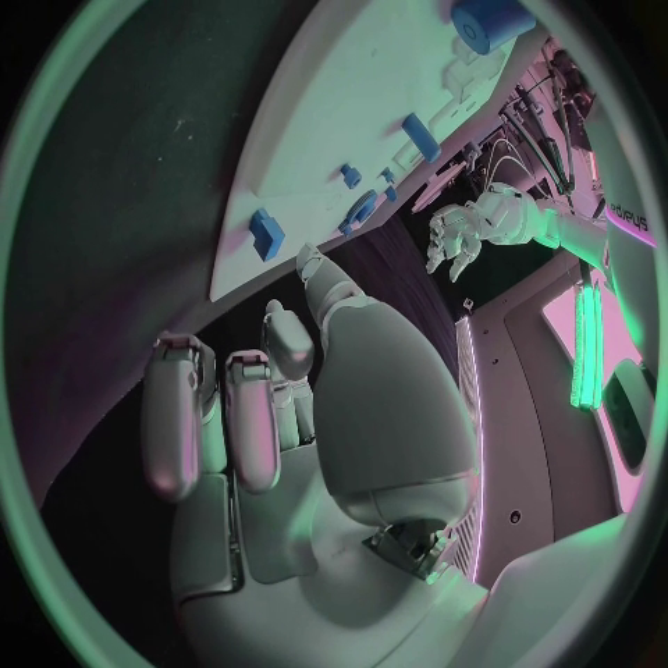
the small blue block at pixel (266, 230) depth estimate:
12 cm.
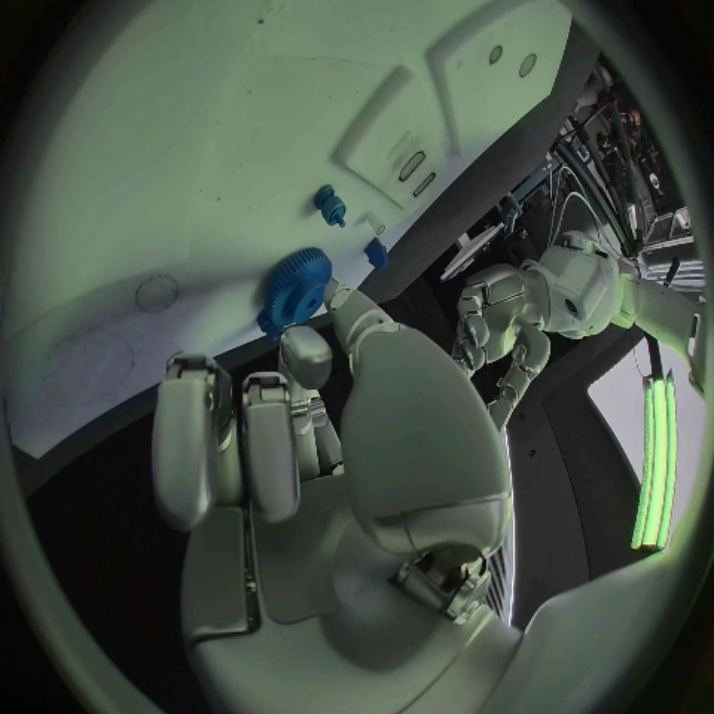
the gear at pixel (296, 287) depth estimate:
14 cm.
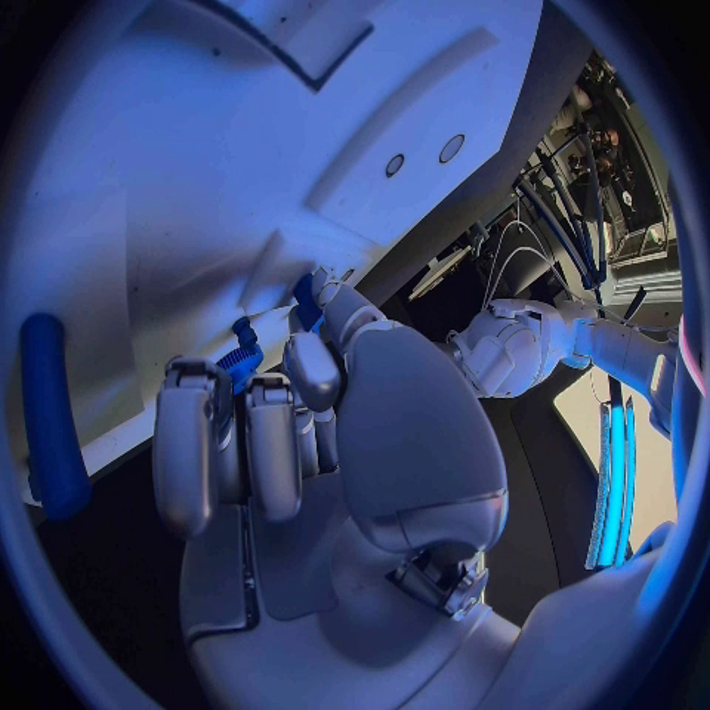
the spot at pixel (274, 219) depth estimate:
8 cm.
